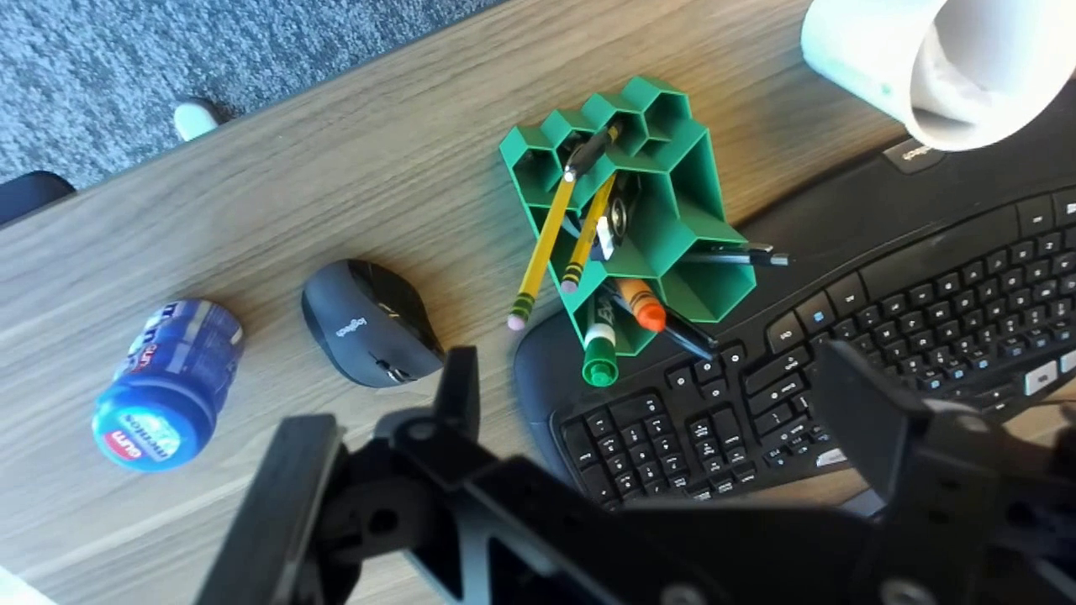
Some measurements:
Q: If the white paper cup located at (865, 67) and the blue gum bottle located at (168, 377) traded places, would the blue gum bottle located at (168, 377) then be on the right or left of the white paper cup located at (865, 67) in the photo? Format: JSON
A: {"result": "right"}
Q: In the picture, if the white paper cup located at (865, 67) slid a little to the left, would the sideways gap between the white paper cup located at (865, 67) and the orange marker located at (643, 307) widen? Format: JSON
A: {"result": "no"}
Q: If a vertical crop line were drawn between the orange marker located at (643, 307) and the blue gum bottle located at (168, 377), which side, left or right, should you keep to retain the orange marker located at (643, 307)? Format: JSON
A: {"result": "right"}
